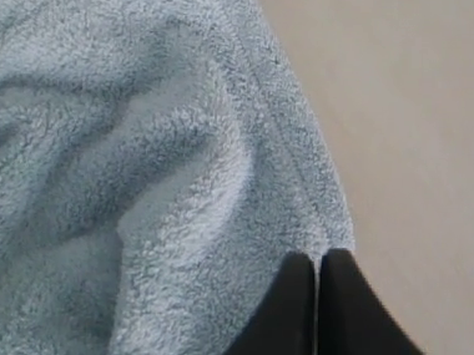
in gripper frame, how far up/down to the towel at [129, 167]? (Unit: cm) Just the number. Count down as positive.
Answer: 3.7
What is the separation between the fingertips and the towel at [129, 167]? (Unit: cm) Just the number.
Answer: 17.2
